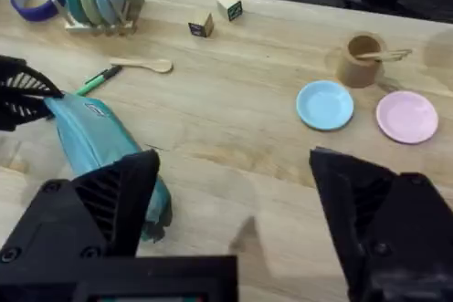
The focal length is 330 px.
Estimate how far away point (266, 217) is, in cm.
43.2
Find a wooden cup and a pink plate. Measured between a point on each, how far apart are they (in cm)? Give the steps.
Wooden cup: pixel (357, 72), depth ≈ 46.1 cm
Pink plate: pixel (407, 119), depth ≈ 45.8 cm
Difference across the image ≈ 9.4 cm
Depth difference = 46.1 - 45.8 = 0.3 cm
Distance = sqrt(difference across the image^2 + depth difference^2) = sqrt(9.4^2 + 0.3^2) = 9.4 cm
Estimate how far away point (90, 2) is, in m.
0.520
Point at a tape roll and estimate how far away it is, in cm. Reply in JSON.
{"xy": [34, 15], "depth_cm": 61.0}
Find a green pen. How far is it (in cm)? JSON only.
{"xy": [111, 72], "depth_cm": 54.9}
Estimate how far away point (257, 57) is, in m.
0.536
